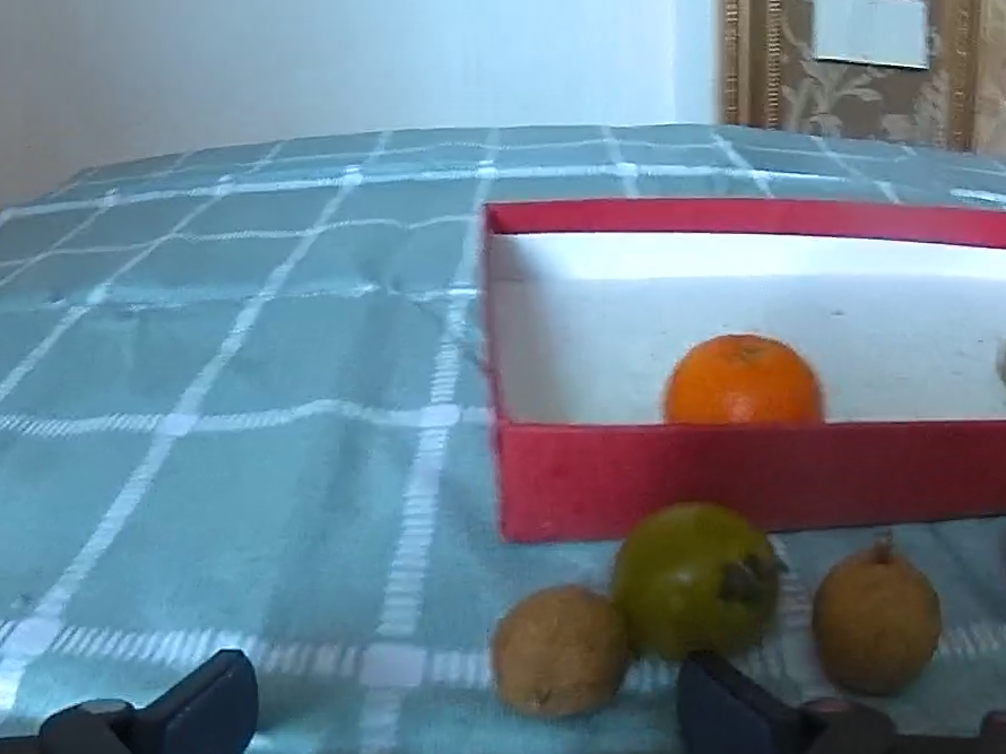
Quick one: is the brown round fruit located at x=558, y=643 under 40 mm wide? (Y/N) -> Y
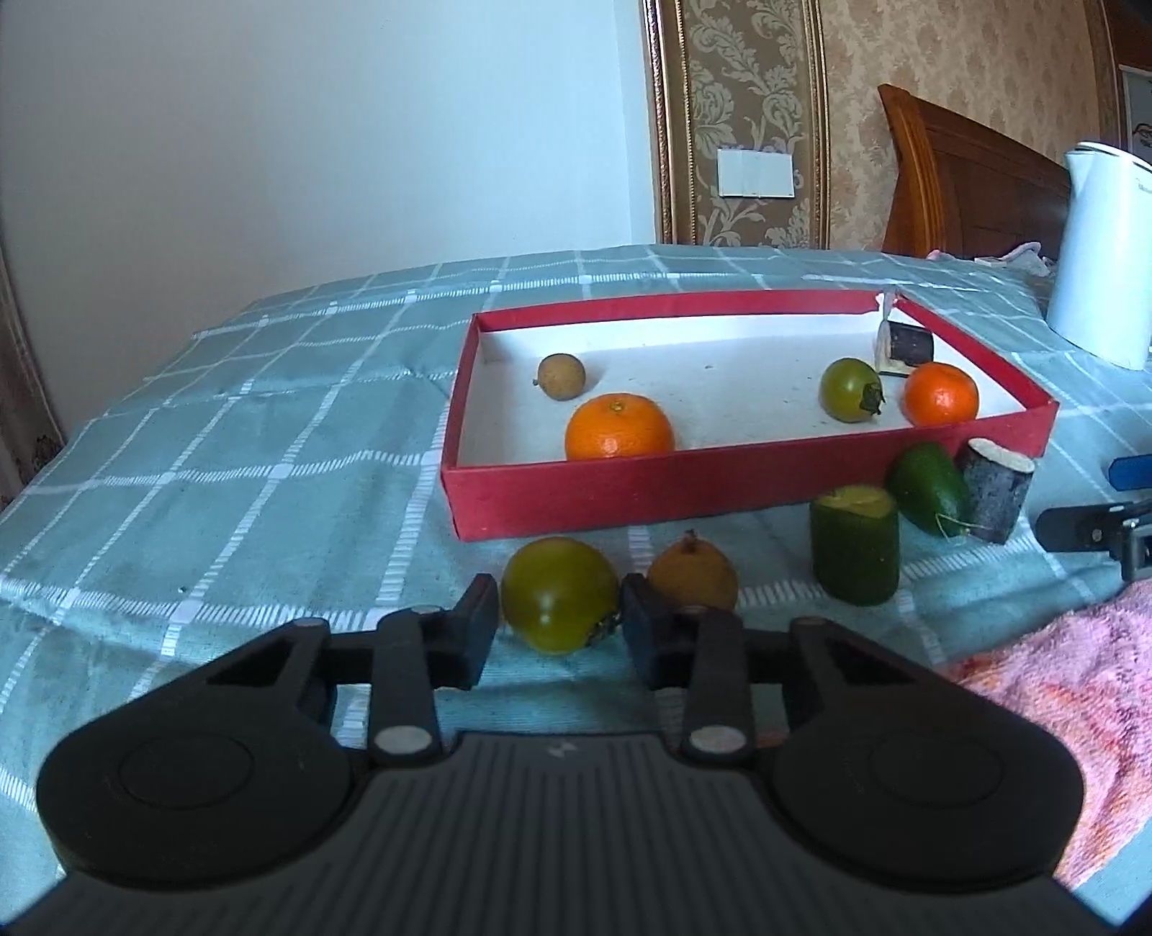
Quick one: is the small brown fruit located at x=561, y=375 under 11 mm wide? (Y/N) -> N
